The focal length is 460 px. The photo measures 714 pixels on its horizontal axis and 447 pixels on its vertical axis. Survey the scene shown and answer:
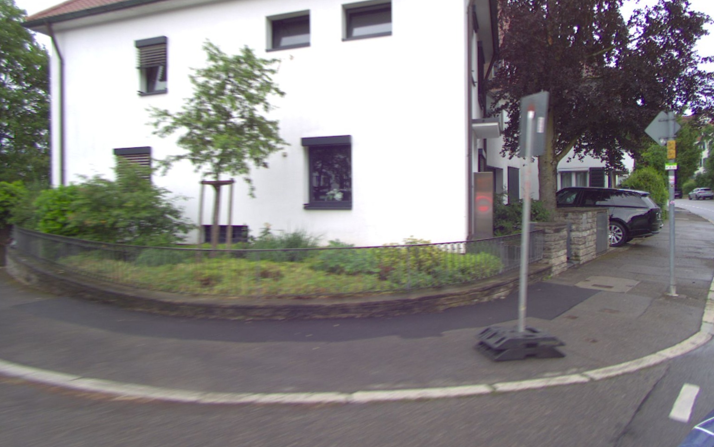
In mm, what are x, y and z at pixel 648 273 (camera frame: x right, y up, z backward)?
(5964, -981, -9728)

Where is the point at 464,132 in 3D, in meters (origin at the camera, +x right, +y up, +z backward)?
(2.23, 1.82, -9.54)

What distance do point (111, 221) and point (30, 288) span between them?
189 centimetres

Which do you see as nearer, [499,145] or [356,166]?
[356,166]

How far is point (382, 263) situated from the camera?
7.77 metres

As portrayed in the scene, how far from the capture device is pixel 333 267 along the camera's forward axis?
831 cm

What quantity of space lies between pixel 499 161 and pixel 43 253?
15795mm

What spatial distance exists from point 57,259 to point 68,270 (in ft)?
1.79

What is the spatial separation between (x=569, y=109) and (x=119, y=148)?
12869 millimetres

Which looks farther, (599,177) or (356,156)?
(599,177)

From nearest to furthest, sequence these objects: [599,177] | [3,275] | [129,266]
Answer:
[129,266] < [3,275] < [599,177]

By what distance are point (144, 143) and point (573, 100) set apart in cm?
1192

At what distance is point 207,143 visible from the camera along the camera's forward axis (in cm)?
872

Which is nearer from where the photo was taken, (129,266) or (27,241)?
(129,266)

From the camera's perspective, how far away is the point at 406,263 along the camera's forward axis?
7.67 meters

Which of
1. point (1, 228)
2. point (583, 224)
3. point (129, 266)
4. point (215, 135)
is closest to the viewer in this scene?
point (215, 135)

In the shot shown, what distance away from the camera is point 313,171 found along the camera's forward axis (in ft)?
38.9

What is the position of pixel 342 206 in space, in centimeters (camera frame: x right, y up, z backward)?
(-33, 37, -1043)

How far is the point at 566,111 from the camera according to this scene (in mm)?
13923

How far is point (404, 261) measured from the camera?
7.61 m

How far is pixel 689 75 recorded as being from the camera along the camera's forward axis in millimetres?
13197

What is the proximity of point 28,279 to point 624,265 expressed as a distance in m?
13.1

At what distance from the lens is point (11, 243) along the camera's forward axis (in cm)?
1347
